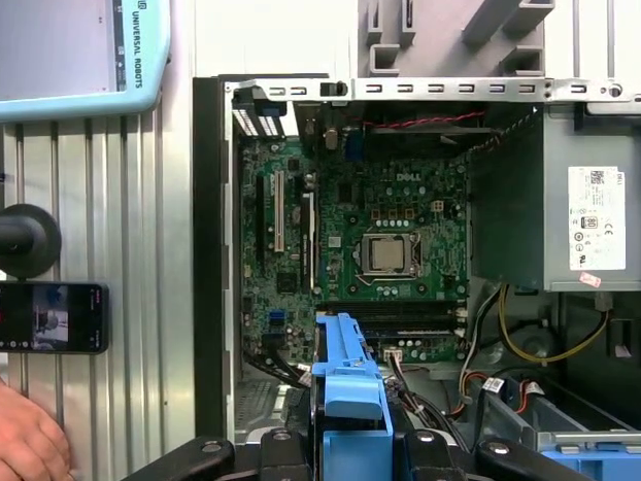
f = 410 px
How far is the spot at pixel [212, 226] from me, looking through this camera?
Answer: Roughly 11 inches.
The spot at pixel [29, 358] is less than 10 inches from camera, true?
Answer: No.
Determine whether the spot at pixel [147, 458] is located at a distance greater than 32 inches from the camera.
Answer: No.
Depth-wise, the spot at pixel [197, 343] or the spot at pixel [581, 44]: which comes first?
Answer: The nearer one is the spot at pixel [197, 343].
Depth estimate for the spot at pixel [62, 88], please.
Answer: It's roughly 17 inches from the lens.
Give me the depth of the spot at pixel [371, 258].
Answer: That's 17 inches.
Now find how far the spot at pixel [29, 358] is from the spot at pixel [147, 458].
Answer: Somewhere around 7 inches.
